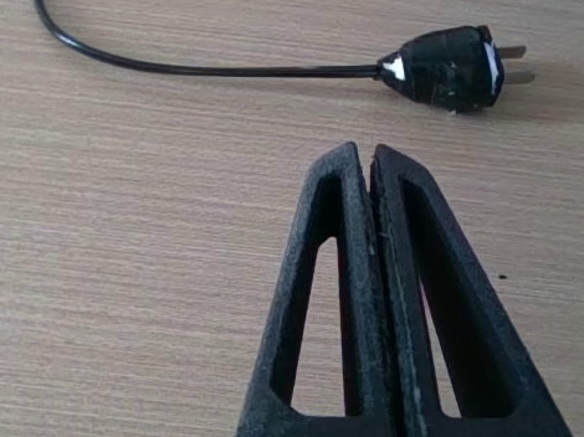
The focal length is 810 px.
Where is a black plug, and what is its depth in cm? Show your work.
Pixel: (447, 70)
Endpoints: (445, 30), (462, 111)
Span in pixels = sqrt((462 - 445)**2 + (111 - 30)**2) = 83 px
Physical span ~ 2.5 cm
Distance = focal length * physical span / span in pixels = 810 * 2.5 / 83 = 24.4 cm
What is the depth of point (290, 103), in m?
0.250
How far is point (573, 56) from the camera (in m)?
0.268
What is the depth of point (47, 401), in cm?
20.5
